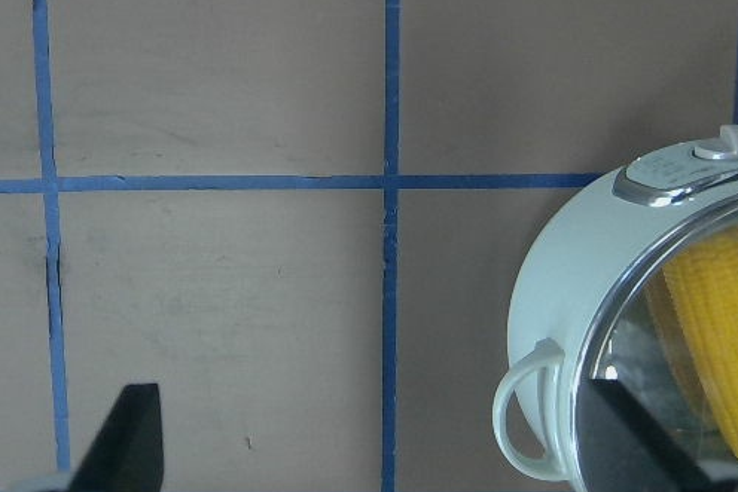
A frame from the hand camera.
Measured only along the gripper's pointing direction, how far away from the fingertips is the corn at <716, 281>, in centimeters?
22.7 centimeters.
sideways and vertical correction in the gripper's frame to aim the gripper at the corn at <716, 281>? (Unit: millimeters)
218 millimeters right, then 42 millimeters down.
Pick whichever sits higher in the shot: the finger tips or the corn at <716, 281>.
The corn at <716, 281>.
